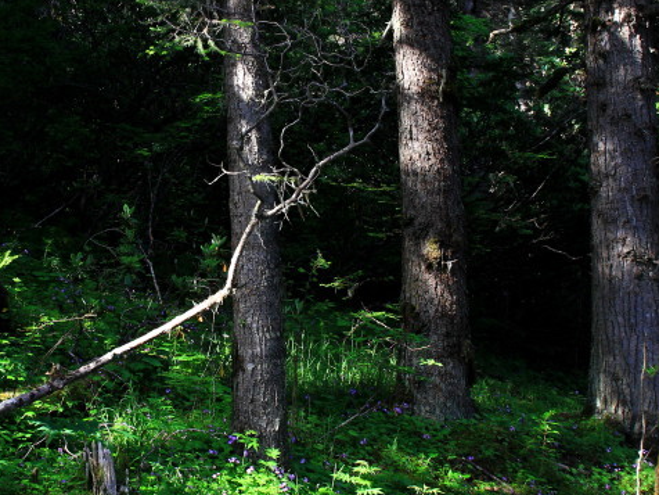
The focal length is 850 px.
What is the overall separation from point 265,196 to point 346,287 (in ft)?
16.5

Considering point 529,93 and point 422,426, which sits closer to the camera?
point 422,426

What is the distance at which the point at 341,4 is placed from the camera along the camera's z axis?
815 cm

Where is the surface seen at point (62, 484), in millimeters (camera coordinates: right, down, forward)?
(-1580, 1395, 4991)

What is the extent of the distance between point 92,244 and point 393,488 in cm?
561

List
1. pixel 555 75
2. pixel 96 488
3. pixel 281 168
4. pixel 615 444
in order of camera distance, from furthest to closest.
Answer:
pixel 555 75 > pixel 615 444 > pixel 281 168 > pixel 96 488

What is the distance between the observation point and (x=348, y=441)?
721 cm

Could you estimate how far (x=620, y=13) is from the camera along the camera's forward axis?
893 cm

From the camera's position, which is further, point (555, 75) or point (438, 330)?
point (555, 75)

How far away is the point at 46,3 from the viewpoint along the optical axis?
1166cm

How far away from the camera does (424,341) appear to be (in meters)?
7.97

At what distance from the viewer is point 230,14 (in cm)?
630

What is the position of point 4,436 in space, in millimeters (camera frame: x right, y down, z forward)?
(-2087, 1210, 5354)

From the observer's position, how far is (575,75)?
1605cm

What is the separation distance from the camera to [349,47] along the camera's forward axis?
774 centimetres

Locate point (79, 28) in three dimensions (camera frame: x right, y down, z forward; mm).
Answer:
(-3668, -3210, 11908)

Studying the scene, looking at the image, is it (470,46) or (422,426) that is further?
(470,46)

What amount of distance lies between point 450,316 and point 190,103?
4.75 metres

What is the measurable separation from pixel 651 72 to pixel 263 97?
4.65 meters

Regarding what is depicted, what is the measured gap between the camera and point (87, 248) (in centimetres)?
1025

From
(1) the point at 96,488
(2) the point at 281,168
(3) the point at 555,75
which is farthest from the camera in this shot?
(3) the point at 555,75

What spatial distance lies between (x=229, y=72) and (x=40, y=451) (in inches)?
118

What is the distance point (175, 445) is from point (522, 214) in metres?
7.01
